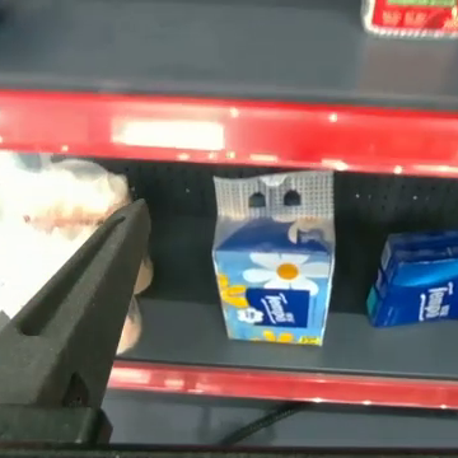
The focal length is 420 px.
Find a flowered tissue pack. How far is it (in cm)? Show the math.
Position in the image: (274, 235)
Edge pixels: (214, 258), (333, 258)
Apparent span = 333 − 214 = 119 px
True span ≈ 13.0 cm
Distance from the camera = focal length × true span ÷ apparent span = 420 × 13.0 ÷ 119 = 45.9 cm
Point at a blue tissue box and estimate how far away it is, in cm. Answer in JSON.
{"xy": [430, 281], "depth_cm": 53.8}
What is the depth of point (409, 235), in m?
0.536
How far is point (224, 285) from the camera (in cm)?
49.5
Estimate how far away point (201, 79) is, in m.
0.274
